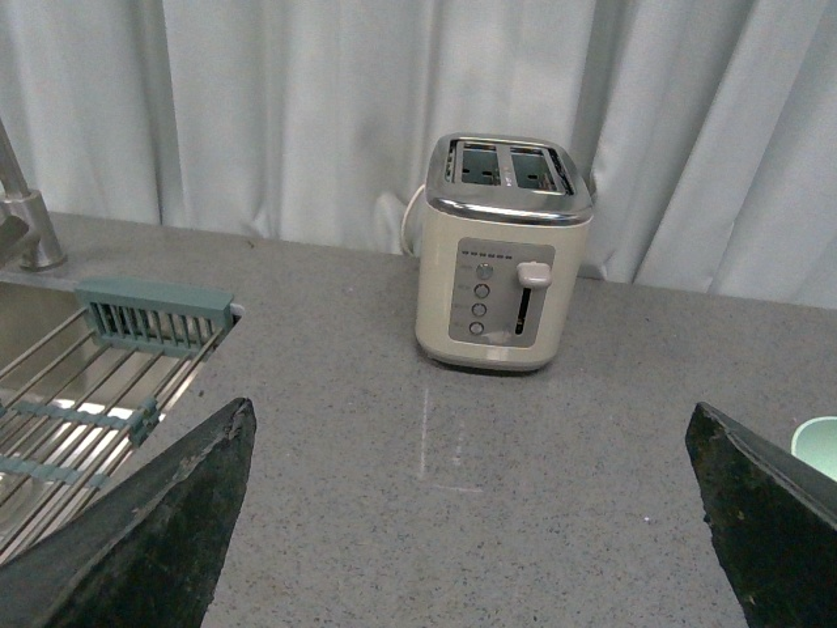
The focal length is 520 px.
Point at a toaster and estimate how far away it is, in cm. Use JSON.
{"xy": [510, 206], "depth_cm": 43.9}
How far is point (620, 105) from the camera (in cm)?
58.9
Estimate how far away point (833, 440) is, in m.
0.433
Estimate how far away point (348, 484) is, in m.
0.416
